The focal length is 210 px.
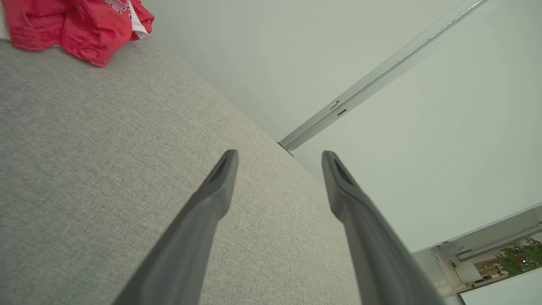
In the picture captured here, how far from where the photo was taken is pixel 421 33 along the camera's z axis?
57.5 centimetres

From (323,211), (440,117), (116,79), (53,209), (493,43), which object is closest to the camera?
(53,209)

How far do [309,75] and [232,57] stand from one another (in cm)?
25.1

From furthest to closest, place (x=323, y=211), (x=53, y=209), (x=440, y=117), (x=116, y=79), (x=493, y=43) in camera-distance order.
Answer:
(x=440, y=117) → (x=493, y=43) → (x=323, y=211) → (x=116, y=79) → (x=53, y=209)

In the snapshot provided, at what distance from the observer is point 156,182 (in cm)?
20.0

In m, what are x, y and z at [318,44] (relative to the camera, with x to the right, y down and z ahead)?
(0.139, -0.301, 0.610)

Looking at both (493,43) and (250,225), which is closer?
(250,225)

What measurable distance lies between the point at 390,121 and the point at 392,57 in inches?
8.92

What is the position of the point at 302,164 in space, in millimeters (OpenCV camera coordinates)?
(134, 77, 873)

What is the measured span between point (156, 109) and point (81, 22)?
11.1cm

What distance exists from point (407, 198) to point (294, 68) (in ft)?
2.575

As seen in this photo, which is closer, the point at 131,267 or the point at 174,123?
the point at 131,267

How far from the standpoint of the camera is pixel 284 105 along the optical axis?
0.725 meters

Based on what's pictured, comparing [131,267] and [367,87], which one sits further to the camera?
[367,87]

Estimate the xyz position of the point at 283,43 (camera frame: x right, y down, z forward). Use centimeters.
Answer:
(3.5, -30.5, 61.4)

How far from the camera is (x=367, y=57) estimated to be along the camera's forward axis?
2.041 feet

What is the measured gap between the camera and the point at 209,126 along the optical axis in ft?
1.022

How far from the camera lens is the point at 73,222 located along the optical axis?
0.140 m

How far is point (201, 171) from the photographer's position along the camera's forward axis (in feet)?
0.816

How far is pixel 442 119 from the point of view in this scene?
72.0 centimetres

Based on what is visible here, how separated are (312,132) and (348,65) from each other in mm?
262

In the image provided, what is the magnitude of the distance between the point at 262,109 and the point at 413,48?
49.6 centimetres

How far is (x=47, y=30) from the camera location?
18.7 cm
